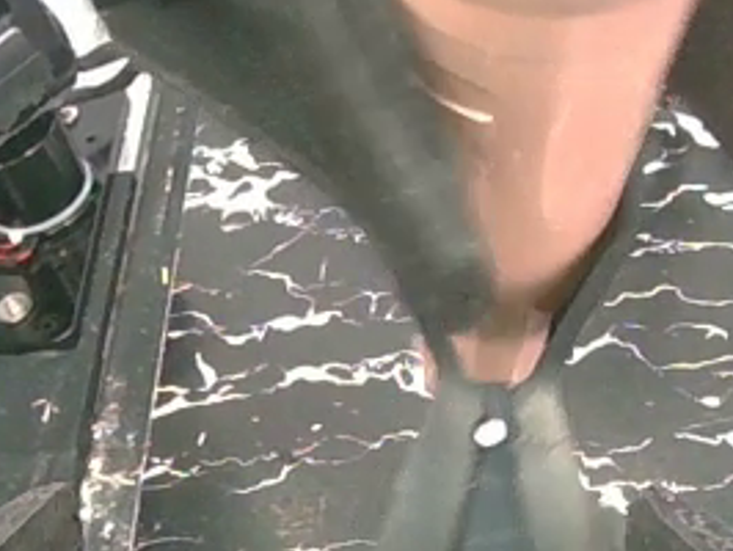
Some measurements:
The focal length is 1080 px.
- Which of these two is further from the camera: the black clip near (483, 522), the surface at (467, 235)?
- the black clip near (483, 522)
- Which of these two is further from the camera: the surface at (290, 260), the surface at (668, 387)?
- the surface at (290, 260)
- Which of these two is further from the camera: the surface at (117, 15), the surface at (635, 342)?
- the surface at (635, 342)
